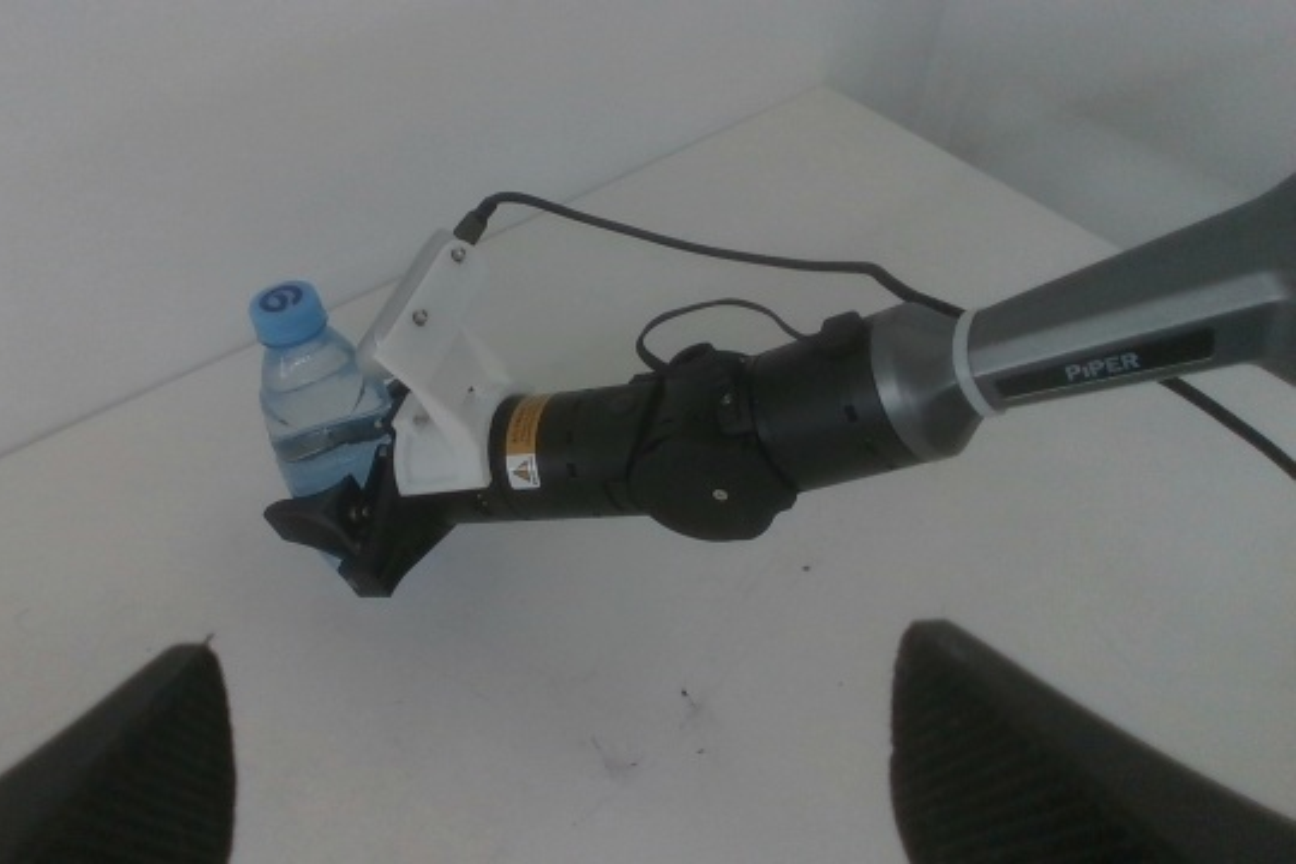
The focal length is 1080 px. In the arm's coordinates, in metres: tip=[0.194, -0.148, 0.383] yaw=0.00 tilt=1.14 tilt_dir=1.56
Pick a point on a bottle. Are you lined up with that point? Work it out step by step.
Bottle: pixel (310, 397)
Where the gripper would land, going straight down: below the picture
Offset right in the picture ≈ -0.095 m
Offset up in the picture ≈ 0.268 m
Picture right, in the arm's axes = (cos(yaw), sin(yaw)) = (cos(0.00), sin(0.00)) = (1.000, 0.000)
Picture up, in the arm's axes = (-sin(yaw), cos(yaw)) = (0.000, 1.000)
Move = offset right * picture right + offset up * picture up = -0.095 * (1.000, 0.000) + 0.268 * (0.000, 1.000) = (-0.095, 0.268) m
Target = tip + move = (0.194, -0.148) + (-0.095, 0.268) = (0.099, 0.120) m
Length of the move = sqrt((-0.095)^2 + 0.268^2) = 0.284 m
Lined up (within 0.02 m)? 0.284 >= 0.02, so no
